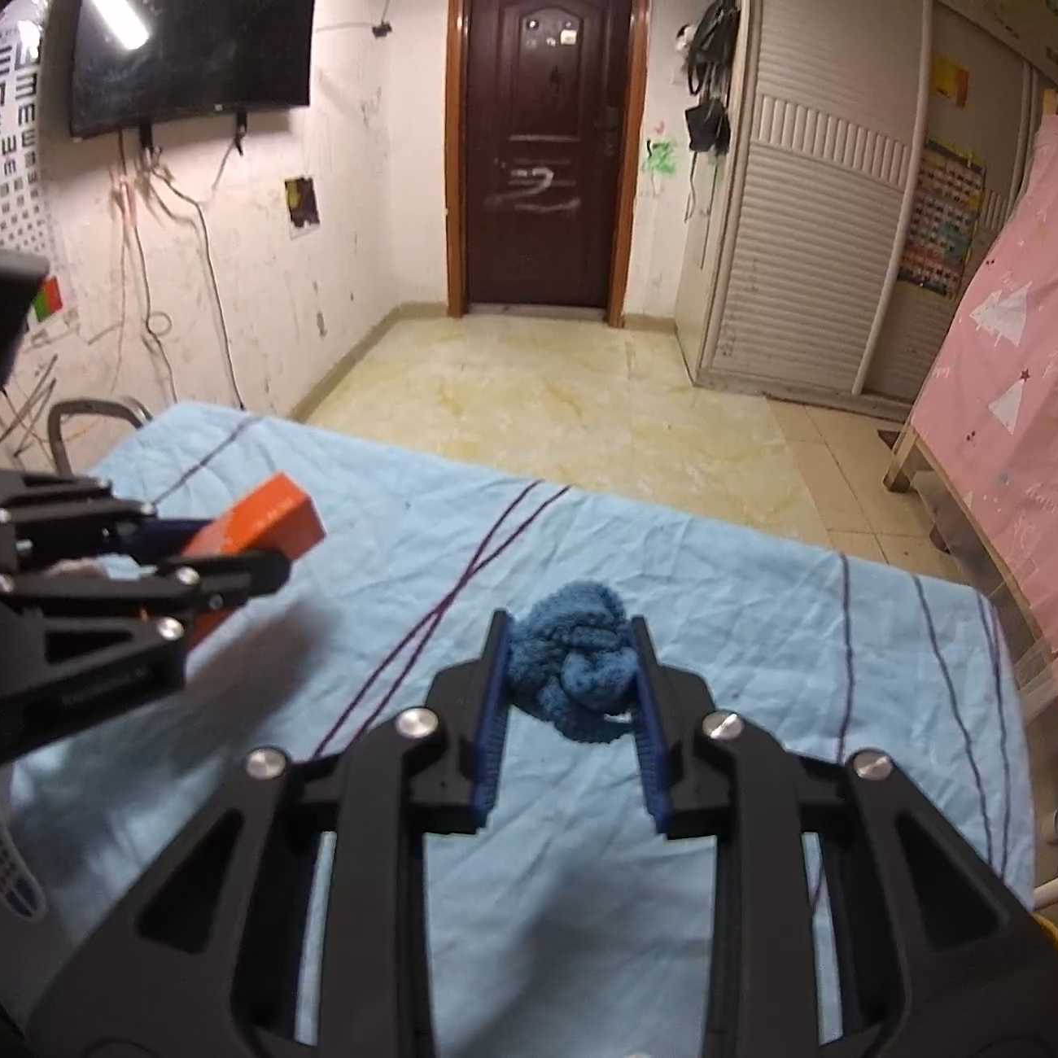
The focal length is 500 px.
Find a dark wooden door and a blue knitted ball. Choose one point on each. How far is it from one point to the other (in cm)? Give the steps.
Dark wooden door: at (538, 155), depth ≈ 192.1 cm
Blue knitted ball: at (575, 666), depth ≈ 9.3 cm
Difference across the image ≈ 172.0 cm
Depth difference = 192.1 - 9.3 = 182.8 cm
Distance = sqrt(difference across the image^2 + depth difference^2) = sqrt(172.0^2 + 182.8^2) = 251.0 cm
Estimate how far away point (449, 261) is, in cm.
221.7
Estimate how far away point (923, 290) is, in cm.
155.6
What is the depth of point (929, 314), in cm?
161.9
